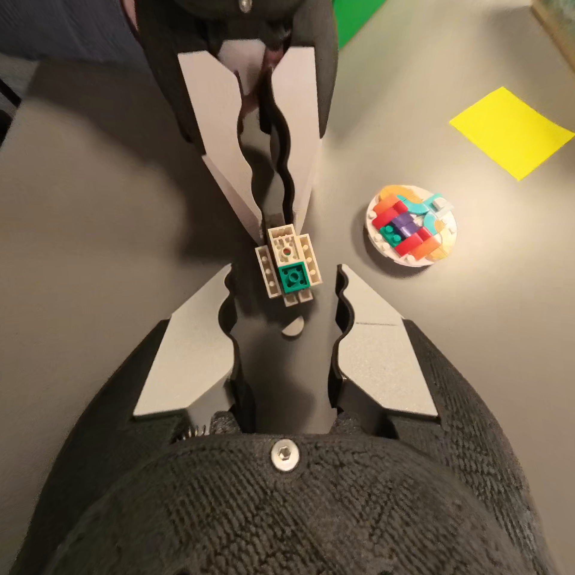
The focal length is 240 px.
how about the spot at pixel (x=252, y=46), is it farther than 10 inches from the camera no
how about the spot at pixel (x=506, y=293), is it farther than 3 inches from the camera yes
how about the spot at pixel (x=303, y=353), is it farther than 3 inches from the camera yes
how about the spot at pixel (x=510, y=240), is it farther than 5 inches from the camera yes
